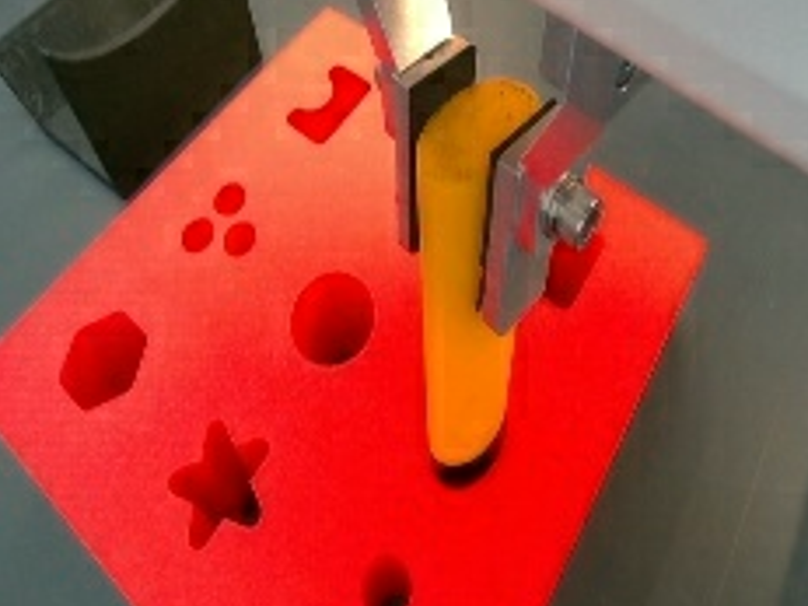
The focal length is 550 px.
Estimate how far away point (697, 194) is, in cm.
31.7
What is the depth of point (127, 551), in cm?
19.3
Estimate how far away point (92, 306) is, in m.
0.235
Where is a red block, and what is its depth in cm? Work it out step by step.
Position in the image: (246, 460)
Edge pixels: (74, 266), (564, 558)
Apparent size = sqrt((564 - 74)^2 + (558 - 266)^2) = 570 px
Actual size: about 22.8 cm
Depth = focal length * actual size / apparent size = 550 * 22.8 / 570 = 22.0 cm
